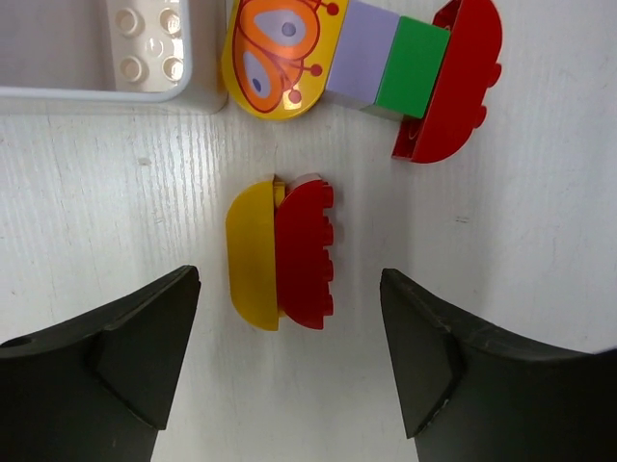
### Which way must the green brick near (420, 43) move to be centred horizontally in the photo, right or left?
left

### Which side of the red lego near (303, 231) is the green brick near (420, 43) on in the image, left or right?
right

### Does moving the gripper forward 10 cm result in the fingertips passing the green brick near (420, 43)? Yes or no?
yes

